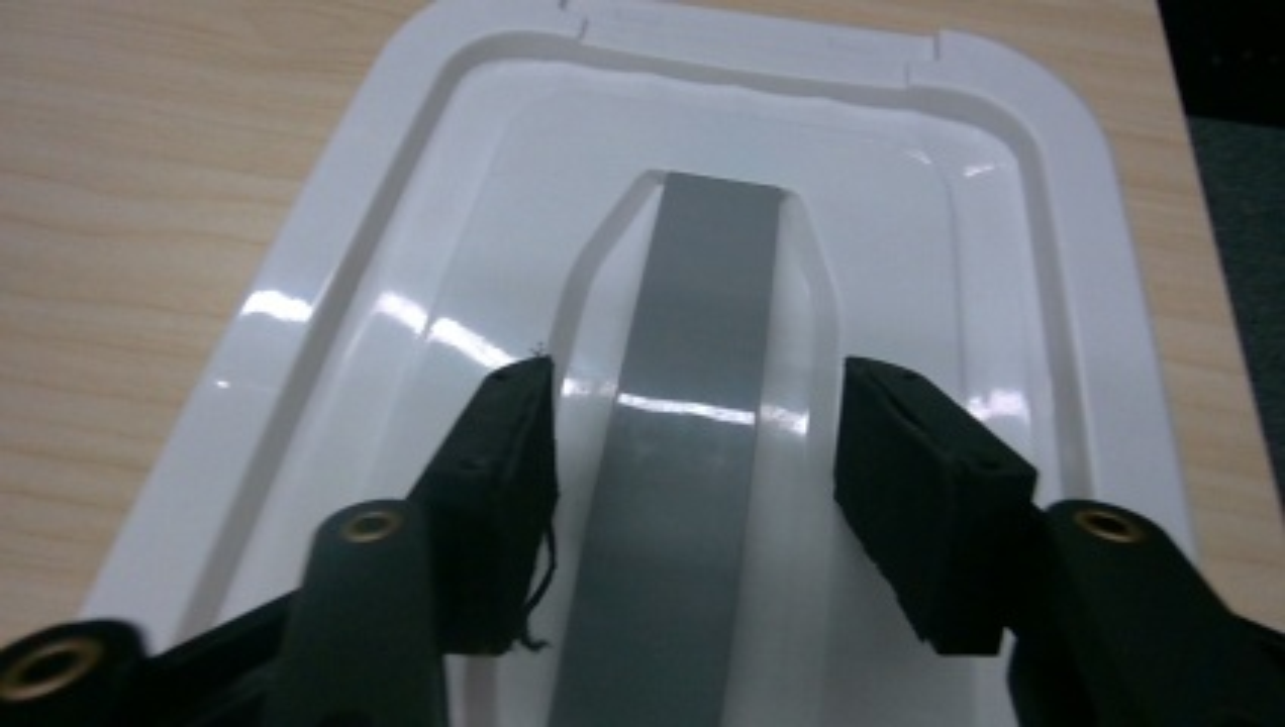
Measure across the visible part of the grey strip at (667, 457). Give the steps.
True span ≈ 2.5 cm
Edges: (605, 447), (748, 471)
Span in pixels = sqrt((748 - 605)^2 + (471 - 447)^2) = 145 px
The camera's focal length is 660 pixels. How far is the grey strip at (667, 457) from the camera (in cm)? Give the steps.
Depth = focal length * true span / span in pixels = 660 * 2.5 / 145 = 11.4 cm
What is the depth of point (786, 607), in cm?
10.7
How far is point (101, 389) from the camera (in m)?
0.132
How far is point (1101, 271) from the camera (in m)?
0.131
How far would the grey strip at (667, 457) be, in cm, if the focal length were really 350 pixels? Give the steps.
Depth = focal length * true span / span in pixels = 350 * 2.5 / 145 = 6.0 cm
